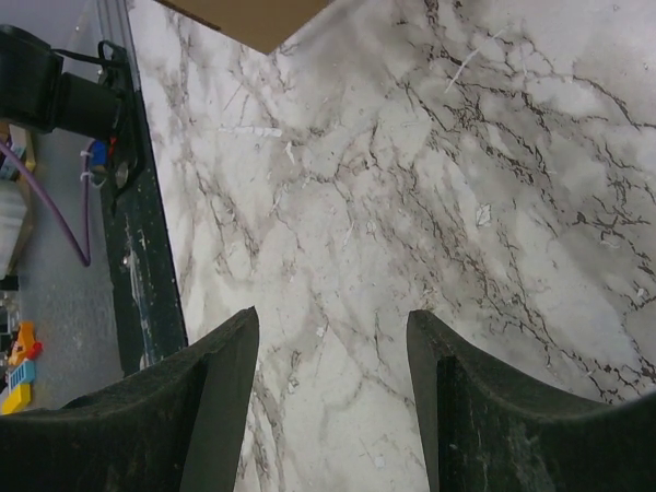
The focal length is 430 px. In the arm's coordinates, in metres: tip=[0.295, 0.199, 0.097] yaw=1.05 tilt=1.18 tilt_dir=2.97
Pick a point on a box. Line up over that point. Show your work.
Box: pixel (260, 24)
Where the gripper would land: (446, 322)
Gap right in the picture ~ -0.085 m
Gap up in the picture ~ 0.178 m
Picture right, in the arm's axes = (cos(yaw), sin(yaw)) = (cos(1.05), sin(1.05)) = (0.498, 0.867)
Picture up, in the arm's axes = (-sin(yaw), cos(yaw)) = (-0.867, 0.498)
Move = gap right * picture right + gap up * picture up = -0.085 * (0.498, 0.867) + 0.178 * (-0.867, 0.498) = (-0.197, 0.015) m
New position = tip + move = (0.295, 0.199) + (-0.197, 0.015) = (0.098, 0.214) m
Distance to move = sqrt((-0.197)**2 + 0.015**2) = 0.198 m
Lined up to begin with (within 0.02 m)? 0.198 >= 0.02, so no
